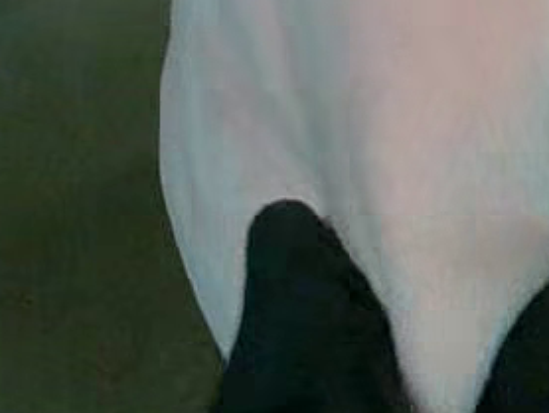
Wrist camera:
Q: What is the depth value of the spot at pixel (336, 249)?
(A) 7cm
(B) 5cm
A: A
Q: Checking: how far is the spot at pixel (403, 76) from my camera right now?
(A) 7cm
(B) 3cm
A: A
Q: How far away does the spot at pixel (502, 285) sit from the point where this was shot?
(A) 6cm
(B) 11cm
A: A
